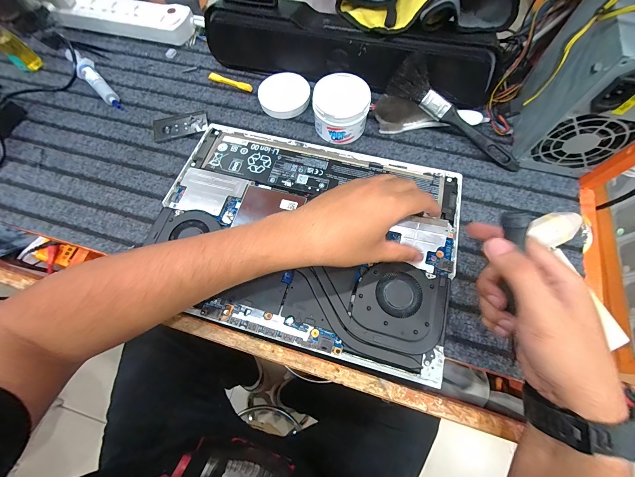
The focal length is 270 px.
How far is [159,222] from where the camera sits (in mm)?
328

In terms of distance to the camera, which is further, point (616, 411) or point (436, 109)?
point (436, 109)

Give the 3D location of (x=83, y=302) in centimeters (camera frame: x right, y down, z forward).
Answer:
(-17.9, 4.9, 20.5)

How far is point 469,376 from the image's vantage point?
32.6 centimetres

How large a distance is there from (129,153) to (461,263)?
0.482 meters

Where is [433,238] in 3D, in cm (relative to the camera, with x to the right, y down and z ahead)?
(12.9, 0.0, 29.9)

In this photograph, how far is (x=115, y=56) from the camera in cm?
47.6

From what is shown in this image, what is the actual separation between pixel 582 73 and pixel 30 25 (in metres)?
0.931

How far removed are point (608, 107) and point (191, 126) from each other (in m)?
0.503

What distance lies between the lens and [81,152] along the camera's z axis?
0.403 metres

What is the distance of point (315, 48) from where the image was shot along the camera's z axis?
379 millimetres

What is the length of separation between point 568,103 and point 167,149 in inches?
19.66

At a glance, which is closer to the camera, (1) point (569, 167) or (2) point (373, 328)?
(2) point (373, 328)

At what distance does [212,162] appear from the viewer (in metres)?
0.358

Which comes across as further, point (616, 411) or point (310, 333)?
point (310, 333)

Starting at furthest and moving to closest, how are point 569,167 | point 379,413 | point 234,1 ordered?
point 379,413 → point 234,1 → point 569,167

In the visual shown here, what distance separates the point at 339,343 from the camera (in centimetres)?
27.5

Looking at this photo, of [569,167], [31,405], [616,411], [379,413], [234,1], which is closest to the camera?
[616,411]

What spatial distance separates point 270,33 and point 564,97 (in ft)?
1.278

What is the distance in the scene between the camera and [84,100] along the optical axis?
1.461 ft

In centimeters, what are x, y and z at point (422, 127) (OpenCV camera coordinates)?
(15.4, -16.2, 39.1)

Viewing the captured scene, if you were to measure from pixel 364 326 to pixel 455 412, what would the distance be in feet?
0.399

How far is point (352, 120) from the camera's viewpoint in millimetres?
351
